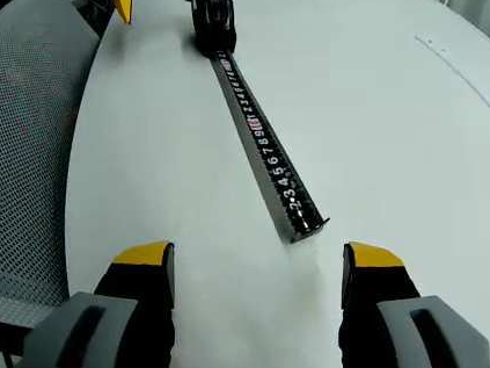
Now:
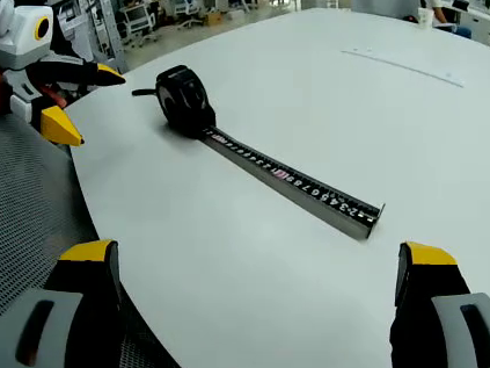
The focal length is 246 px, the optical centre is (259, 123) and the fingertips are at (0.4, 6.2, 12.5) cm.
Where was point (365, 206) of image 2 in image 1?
[311, 207]
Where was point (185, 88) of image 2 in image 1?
[210, 3]
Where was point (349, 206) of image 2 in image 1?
[295, 195]
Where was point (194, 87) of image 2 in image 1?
[218, 5]
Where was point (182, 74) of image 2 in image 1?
out of view
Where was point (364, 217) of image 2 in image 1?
[301, 219]
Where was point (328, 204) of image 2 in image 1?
[274, 181]
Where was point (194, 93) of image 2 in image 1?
[216, 10]
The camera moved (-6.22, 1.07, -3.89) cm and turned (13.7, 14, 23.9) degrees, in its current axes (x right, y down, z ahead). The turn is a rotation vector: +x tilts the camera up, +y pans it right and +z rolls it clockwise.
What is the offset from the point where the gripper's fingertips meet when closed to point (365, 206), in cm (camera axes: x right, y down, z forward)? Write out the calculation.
Match in image 1: (311, 207)
Lens distortion: too large to triangulate
Depth ≈ 18.3 cm
Right of the camera ≈ 8.8 cm
Down from the camera ≈ 6.9 cm
Offset = (right, down, depth) - fingertips = (8.8, 6.9, 18.3) - (0.4, 6.2, 12.5) = (8.4, 0.7, 5.8) cm
Between the fingers? no
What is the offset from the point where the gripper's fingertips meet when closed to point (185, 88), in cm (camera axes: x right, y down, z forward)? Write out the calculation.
Match in image 1: (210, 3)
Lens distortion: too large to triangulate
Depth ≈ 29.4 cm
Right of the camera ≈ -9.1 cm
Down from the camera ≈ -4.4 cm
Offset = (right, down, depth) - fingertips = (-9.1, -4.4, 29.4) - (0.4, 6.2, 12.5) = (-9.5, -10.6, 16.9) cm
Between the fingers? no
